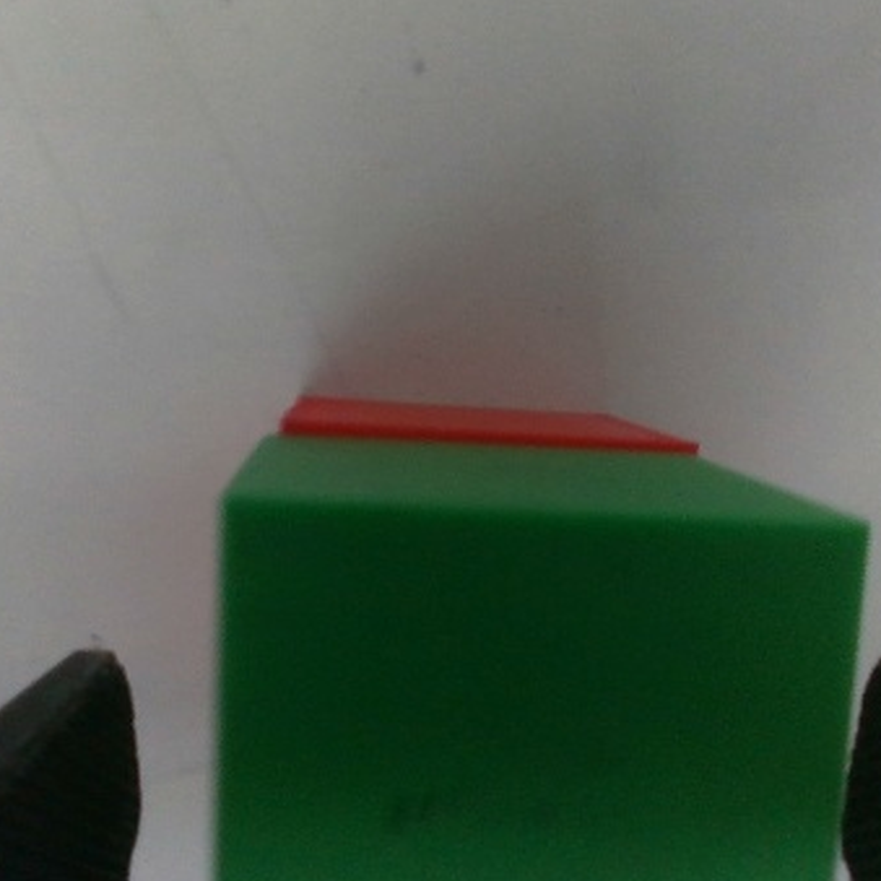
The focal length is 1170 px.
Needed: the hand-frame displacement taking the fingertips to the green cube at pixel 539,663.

0.4cm to the right / 1.8cm up / 1.2cm back

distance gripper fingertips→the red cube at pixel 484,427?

~6.0cm

